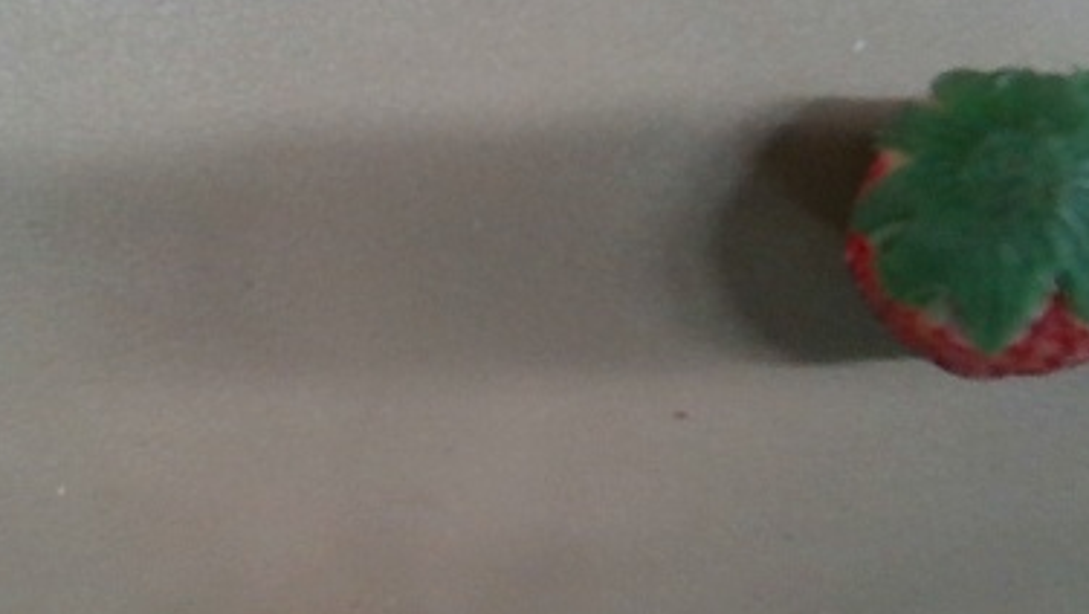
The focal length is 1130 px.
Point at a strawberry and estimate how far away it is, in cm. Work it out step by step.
Location: (1023, 215)
Edges: (1020, 70), (1020, 375)
Span in the image = 375 - 70 = 305 px
True span ≈ 3.0 cm
Depth = focal length * true span / span in the image = 1130 * 3.0 / 305 = 11.1 cm
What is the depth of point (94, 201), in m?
0.13
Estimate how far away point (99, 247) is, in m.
0.14
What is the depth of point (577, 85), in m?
0.13
